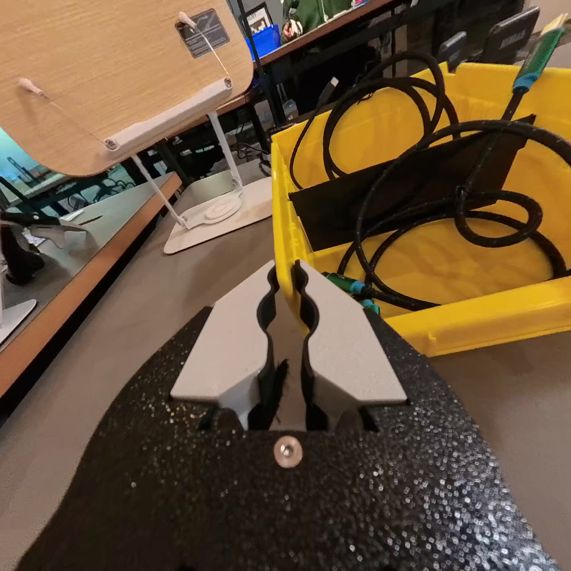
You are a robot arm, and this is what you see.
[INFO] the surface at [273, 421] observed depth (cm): 17
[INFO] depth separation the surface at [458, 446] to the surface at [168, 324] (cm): 24
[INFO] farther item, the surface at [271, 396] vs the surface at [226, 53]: surface at [226, 53]
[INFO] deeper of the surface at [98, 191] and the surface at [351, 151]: surface at [98, 191]
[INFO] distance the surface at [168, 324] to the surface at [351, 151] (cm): 32
